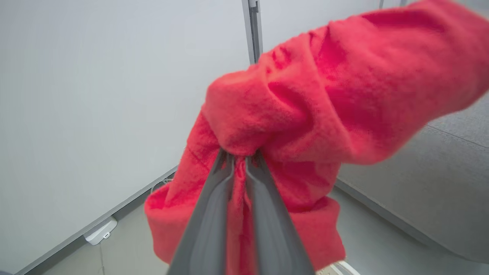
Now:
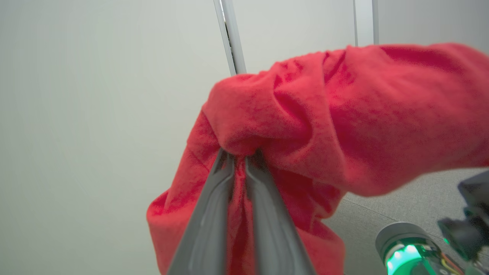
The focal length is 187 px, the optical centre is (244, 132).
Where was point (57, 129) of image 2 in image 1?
out of view
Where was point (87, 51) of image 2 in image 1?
out of view
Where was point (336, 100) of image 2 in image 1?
moved
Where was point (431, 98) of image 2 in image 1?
moved
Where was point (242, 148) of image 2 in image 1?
moved
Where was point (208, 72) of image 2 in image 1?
out of view
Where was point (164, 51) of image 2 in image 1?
out of view
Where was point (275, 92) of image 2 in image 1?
moved
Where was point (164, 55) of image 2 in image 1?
out of view
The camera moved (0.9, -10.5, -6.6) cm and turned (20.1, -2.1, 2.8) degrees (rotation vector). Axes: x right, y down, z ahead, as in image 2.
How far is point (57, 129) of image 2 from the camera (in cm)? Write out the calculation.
Same point in image 1: out of view, so can't triangulate
Estimated depth ~ 41.8 cm
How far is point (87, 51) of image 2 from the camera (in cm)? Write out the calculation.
Same point in image 1: out of view, so can't triangulate
Estimated depth ~ 43.3 cm
